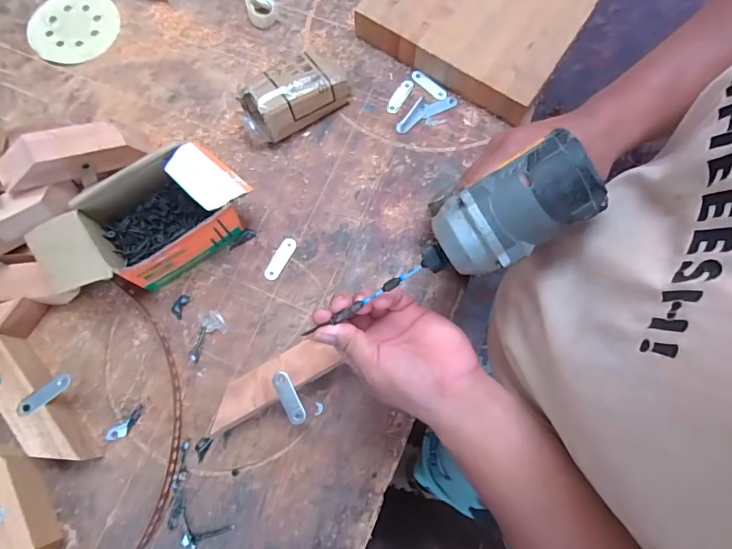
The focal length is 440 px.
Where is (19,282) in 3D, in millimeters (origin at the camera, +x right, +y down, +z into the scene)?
(-371, 9, 476)

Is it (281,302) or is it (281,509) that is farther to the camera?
(281,302)

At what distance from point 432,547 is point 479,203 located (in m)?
1.150

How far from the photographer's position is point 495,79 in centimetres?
54.4

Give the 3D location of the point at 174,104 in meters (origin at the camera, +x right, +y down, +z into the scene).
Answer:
(-0.251, -0.222, 0.588)

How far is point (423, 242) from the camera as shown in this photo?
0.531 meters

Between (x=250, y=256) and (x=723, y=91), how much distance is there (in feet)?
1.463

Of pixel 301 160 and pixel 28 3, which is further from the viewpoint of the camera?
pixel 28 3

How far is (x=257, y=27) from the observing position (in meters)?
0.617

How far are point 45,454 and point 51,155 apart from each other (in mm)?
308

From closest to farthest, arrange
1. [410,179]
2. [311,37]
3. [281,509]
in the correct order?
[281,509]
[410,179]
[311,37]

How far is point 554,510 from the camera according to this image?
28.0 cm

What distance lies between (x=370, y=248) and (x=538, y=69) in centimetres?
30.0

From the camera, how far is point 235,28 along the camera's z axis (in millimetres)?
619

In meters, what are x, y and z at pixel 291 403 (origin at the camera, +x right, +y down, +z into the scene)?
(-0.074, 0.130, 0.435)

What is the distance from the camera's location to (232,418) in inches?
17.03

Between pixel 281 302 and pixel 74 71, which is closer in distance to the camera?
pixel 281 302

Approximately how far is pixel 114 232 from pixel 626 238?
1.630 feet

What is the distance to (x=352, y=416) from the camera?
1.547 feet

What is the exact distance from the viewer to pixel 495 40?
1.835 feet

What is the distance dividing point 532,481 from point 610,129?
257 millimetres

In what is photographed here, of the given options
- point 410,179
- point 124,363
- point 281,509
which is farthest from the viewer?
point 410,179

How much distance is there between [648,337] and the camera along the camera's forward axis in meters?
0.204
